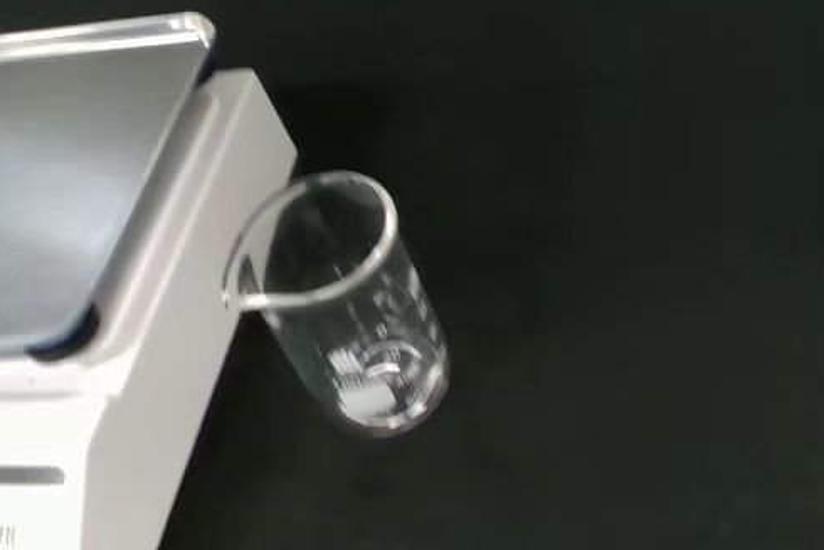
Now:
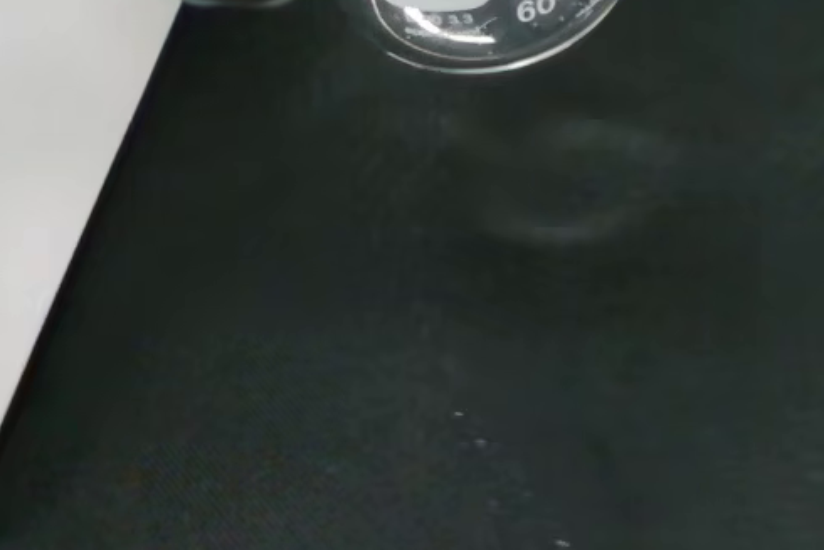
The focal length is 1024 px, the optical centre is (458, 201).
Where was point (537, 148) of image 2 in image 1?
[396, 468]
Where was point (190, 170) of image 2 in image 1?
[215, 495]
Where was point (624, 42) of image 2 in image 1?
[445, 401]
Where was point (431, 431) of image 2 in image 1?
out of view
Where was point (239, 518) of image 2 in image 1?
out of view
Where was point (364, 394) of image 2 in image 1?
out of view
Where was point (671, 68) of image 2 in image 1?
[468, 415]
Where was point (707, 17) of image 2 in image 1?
[488, 383]
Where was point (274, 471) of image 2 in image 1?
out of view
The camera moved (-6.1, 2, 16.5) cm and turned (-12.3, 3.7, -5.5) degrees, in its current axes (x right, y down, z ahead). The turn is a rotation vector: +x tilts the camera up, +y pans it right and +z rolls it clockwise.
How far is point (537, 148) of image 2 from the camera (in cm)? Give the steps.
Same point in image 1: (396, 468)
Lens distortion: small
Corrected for the turn = (396, 468) rotated by (12.3, -3.7, 5.5) degrees = (318, 234)
Shift in x = 318 - 537 = -219 px
Pixels from centre = 318 - 458 = -140 px
Depth = (focal length × move right - pixels from centre × move ahead) / shift = (1024 × (-6.1) - (-140) × 16.5) / (-219) = (-6246.4 - (-2310)) / (-219) = -3936.4 / (-219) = 18.0 cm
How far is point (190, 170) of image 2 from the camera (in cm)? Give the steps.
Same point in image 1: (215, 495)
Lens distortion: small
Corrected for the turn = (215, 495) rotated by (12.3, -3.7, 5.5) degrees = (137, 244)
Shift in y = 244 - 170 = 74 px
Pixels from centre = 244 - 201 = 43 px
Depth = (focal length × move down - pixels from centre × move ahead) / shift = (1024 × 2 - 43 × 16.5) / 74 = (2048 - 709.5) / 74 = 1338.5 / 74 = 18.1 cm
